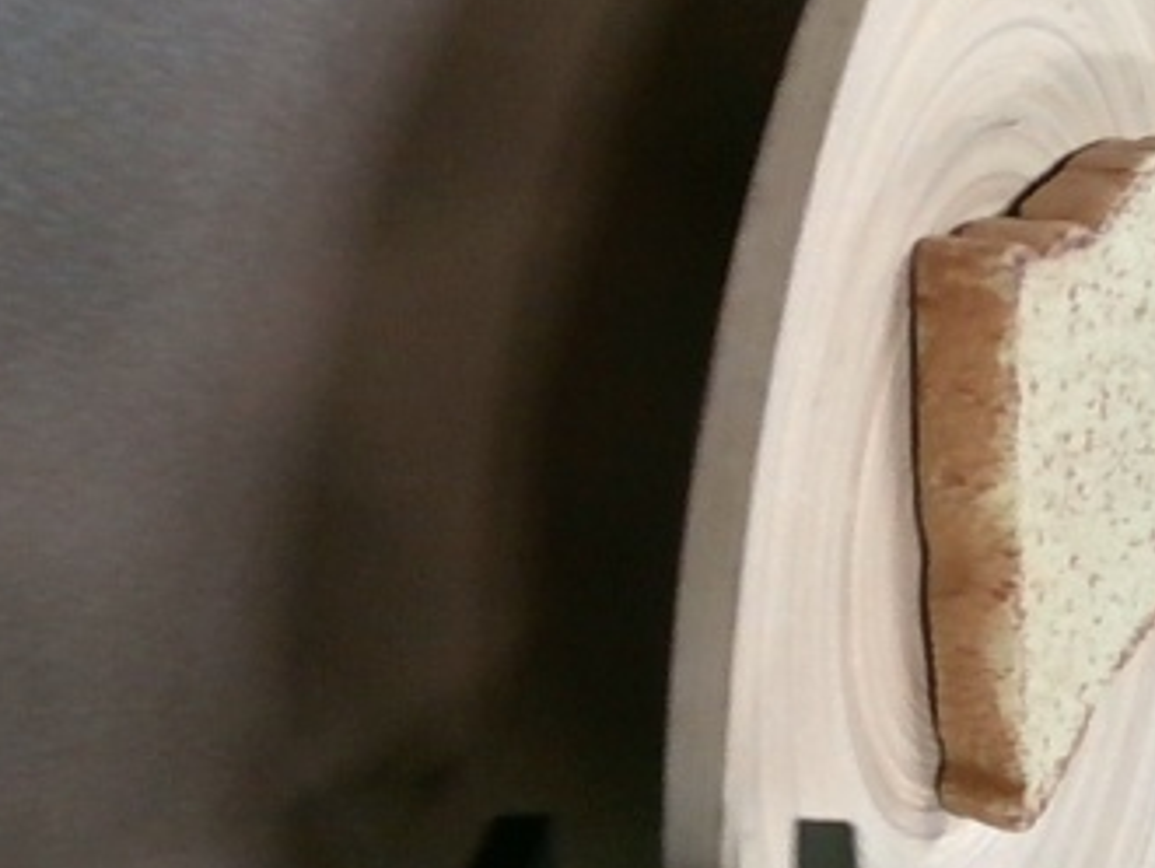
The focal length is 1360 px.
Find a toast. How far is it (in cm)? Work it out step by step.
Pixel: (1097, 460)
Opposite edges: (1078, 150), (1090, 724)
Apparent size = √((1090 − 1078)² + (724 − 150)²) = 574 px
Physical size ≈ 11.8 cm
Distance = focal length × physical size / apparent size = 1360 × 11.8 / 574 = 28.0 cm
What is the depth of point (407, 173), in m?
0.147
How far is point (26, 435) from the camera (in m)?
0.113
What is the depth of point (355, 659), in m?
0.148
